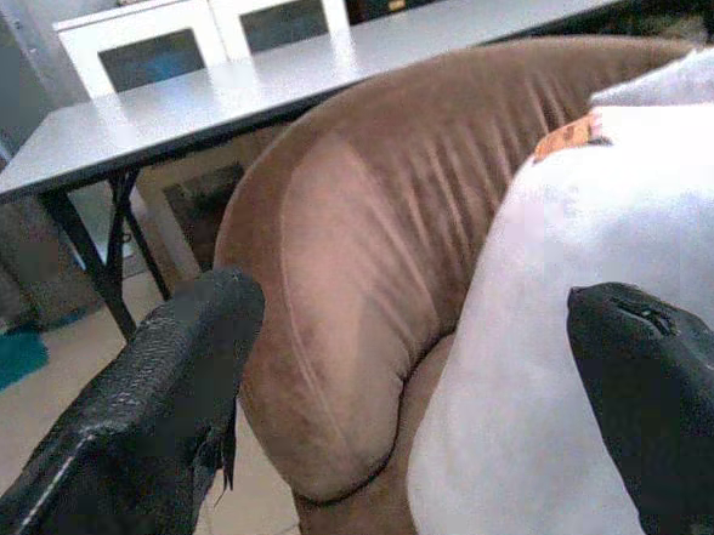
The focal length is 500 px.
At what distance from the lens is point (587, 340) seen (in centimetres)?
9.2

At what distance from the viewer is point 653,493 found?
0.249ft

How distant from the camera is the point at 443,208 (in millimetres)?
705

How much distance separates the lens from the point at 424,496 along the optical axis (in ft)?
1.453

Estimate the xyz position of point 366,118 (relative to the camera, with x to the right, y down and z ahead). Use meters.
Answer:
(0.013, -0.212, 0.698)

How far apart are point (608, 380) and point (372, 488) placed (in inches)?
21.06

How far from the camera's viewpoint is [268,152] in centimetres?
66.6

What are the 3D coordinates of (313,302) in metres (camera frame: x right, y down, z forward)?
(-0.046, 0.038, 0.535)

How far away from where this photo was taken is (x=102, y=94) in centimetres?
133.7

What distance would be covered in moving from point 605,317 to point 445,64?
74.3 centimetres

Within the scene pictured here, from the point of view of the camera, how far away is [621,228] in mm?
348

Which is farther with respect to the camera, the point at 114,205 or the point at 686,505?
the point at 114,205

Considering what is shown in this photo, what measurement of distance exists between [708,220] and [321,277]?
366 millimetres

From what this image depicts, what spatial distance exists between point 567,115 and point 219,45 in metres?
1.037

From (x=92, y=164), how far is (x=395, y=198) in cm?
49.6

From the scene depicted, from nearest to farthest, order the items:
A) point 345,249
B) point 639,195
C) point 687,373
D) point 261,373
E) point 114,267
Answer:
point 687,373, point 639,195, point 261,373, point 345,249, point 114,267

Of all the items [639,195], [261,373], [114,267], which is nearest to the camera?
[639,195]

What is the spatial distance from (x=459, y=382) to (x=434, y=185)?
34.4 cm

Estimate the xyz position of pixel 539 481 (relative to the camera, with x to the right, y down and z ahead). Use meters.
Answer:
(0.132, 0.155, 0.355)

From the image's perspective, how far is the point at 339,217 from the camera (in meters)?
0.618

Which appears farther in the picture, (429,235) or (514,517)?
(429,235)

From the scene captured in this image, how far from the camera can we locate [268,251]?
1.794ft

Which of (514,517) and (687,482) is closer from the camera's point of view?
(687,482)
